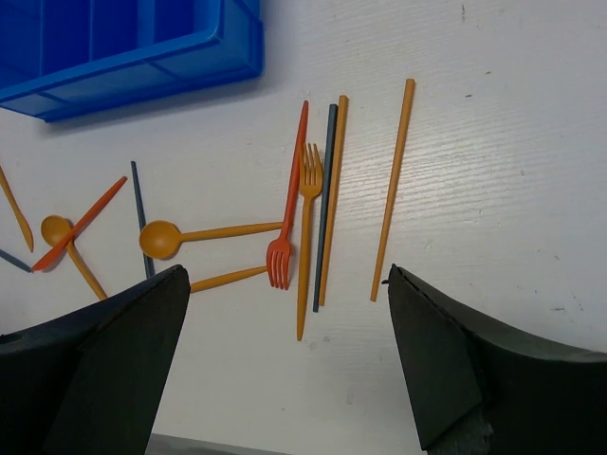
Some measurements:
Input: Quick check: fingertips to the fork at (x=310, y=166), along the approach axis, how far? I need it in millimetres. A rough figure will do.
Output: 180 mm
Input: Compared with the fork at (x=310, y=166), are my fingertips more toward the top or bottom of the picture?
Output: bottom
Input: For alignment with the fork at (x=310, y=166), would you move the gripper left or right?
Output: right
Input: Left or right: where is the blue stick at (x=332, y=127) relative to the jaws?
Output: right
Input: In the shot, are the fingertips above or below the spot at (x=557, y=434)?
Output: above
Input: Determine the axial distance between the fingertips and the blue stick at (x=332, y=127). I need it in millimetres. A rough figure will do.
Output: 201 mm
